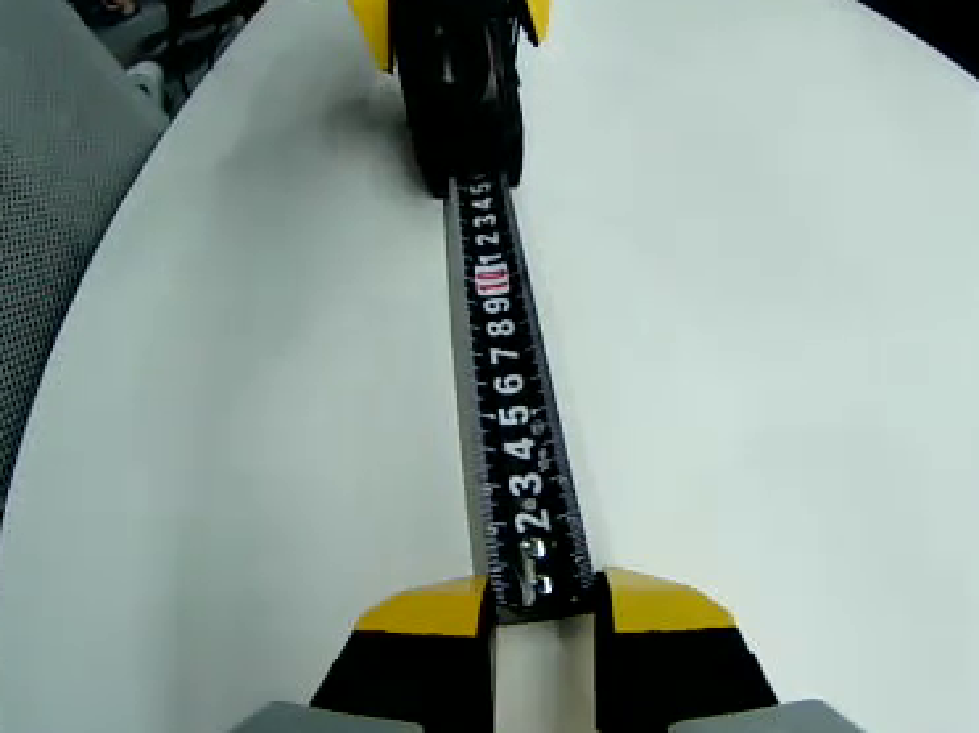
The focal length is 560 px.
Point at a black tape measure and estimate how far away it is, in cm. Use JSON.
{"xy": [539, 565], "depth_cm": 12.1}
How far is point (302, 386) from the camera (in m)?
0.166
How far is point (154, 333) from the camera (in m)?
0.184
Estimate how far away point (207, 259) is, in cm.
20.9
